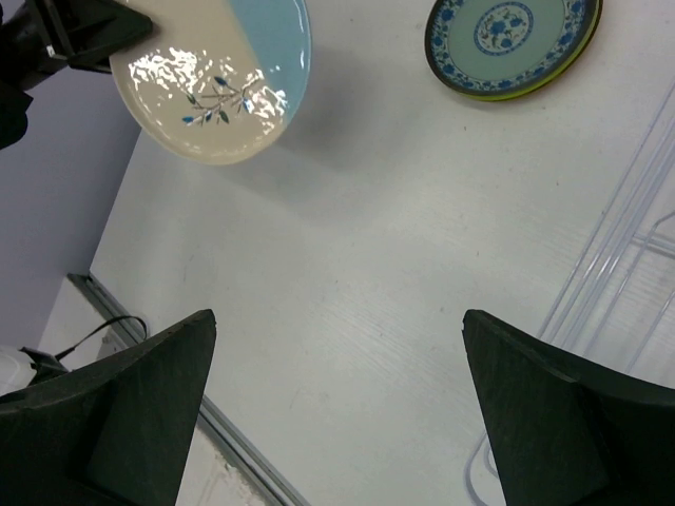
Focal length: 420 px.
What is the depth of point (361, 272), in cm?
46.3
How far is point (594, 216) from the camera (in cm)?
34.8
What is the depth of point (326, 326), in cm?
47.9
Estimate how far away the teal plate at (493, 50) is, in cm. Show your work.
Physical size: about 14.1 cm
Edge pixels: (426, 50), (582, 50)
Size in the image = 582 - 426 = 156 px
Distance = focal length * physical size / size in the image = 420 * 14.1 / 156 = 38.0 cm
